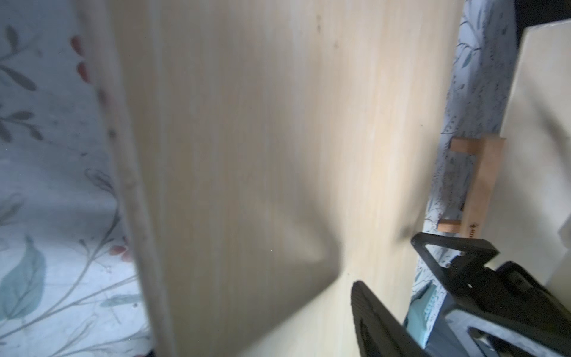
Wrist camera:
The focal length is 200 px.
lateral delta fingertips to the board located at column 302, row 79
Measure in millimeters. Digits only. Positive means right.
5

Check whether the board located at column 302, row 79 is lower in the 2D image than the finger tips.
no

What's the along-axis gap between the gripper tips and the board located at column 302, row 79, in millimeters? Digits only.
7

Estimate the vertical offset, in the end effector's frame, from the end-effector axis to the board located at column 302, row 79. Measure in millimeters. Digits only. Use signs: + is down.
-85

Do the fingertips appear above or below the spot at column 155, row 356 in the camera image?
above

